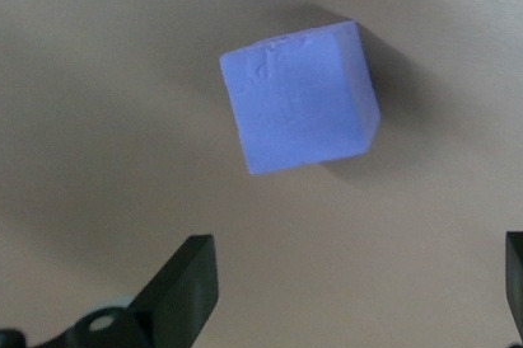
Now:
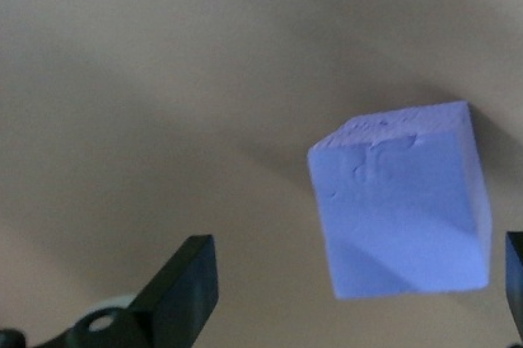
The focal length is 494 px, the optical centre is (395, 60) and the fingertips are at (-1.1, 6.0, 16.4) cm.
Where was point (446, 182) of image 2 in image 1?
[330, 73]
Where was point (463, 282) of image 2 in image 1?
[349, 150]
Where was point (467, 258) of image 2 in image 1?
[350, 132]
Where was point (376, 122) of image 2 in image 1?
[278, 38]
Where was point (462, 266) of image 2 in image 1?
[347, 138]
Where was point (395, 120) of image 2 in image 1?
[293, 35]
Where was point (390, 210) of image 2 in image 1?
[287, 99]
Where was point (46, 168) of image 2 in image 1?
out of view
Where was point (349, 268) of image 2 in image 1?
[258, 148]
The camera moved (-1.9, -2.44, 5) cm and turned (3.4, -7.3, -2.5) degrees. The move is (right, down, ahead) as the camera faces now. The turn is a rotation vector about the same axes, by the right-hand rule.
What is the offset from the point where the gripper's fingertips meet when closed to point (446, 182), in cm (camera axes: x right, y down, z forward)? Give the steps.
In image 1: (330, 73)
Lens distortion: small
Corrected for the turn = (330, 73) rotated by (-3.4, 7.3, 2.5) degrees = (392, 101)
Parallax in y = 101 - 182 = -81 px
Pixels from centre = 101 - 60 = 41 px
Depth = (focal length * move down - pixels from centre * move ahead) / parallax = (494 * (-2.44) - 41 * 5) / (-81) = (-1205.36 - 205) / (-81) = -1410.36 / (-81) = 17.4 cm
Right of the camera = (x - centre x) * depth / focal length = (446 - 395) * 17.4 / 494 = 1.8 cm
Down from the camera = (y - centre y) * depth / focal length = (182 - 60) * 17.4 / 494 = 4.3 cm
Offset = (right, down, depth) - fingertips = (1.8, 4.3, 17.4) - (-1.1, 6.0, 16.4) = (2.9, -1.7, 1.0) cm
Is that point where the fingertips would close? maybe
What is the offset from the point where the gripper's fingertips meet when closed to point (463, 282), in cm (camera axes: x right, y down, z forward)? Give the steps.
In image 1: (349, 150)
Lens distortion: small
Corrected for the turn = (349, 150) rotated by (-3.4, 7.3, 2.5) degrees = (407, 179)
Parallax in y = 179 - 282 = -103 px
Pixels from centre = 179 - 60 = 119 px
Depth = (focal length * move down - pixels from centre * move ahead) / parallax = (494 * (-2.44) - 119 * 5) / (-103) = (-1205.36 - 595) / (-103) = -1800.36 / (-103) = 17.5 cm
Right of the camera = (x - centre x) * depth / focal length = (463 - 395) * 17.5 / 494 = 2.4 cm
Down from the camera = (y - centre y) * depth / focal length = (282 - 60) * 17.5 / 494 = 7.9 cm
Offset = (right, down, depth) - fingertips = (2.4, 7.9, 17.5) - (-1.1, 6.0, 16.4) = (3.5, 1.9, 1.1) cm
Is that point where the fingertips would close? no
